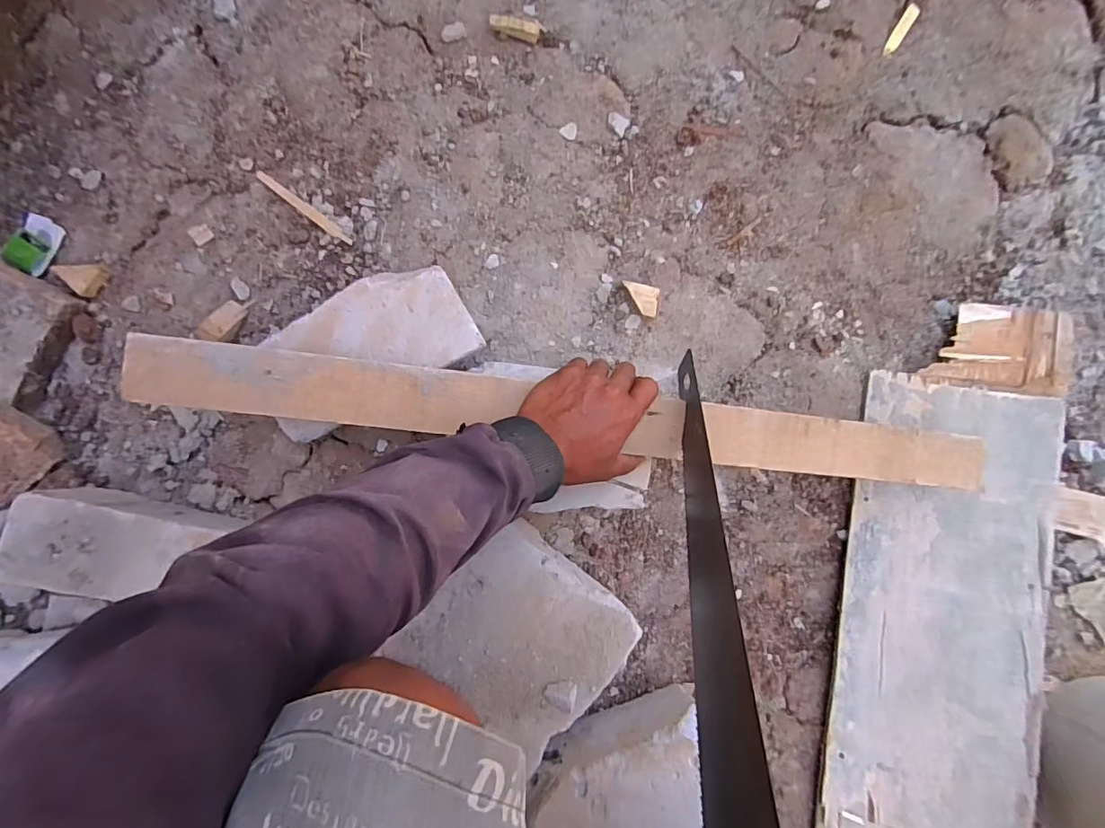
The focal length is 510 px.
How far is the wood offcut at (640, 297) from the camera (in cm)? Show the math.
Opposite edges: (625, 289), (660, 289)
True size ≈ 3.9 cm
Size in the image = 660 − 625 = 35 px
Depth = focal length × true size / size in the image = 510 × 3.9 / 35 = 56.8 cm
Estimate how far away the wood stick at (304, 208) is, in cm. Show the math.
Opposite edges: (255, 172), (352, 244)
True size ≈ 12.8 cm
Size in the image = √((352 − 255)² + (244 − 172)²) = 121 px
Depth = focal length × true size / size in the image = 510 × 12.8 / 121 = 54.0 cm
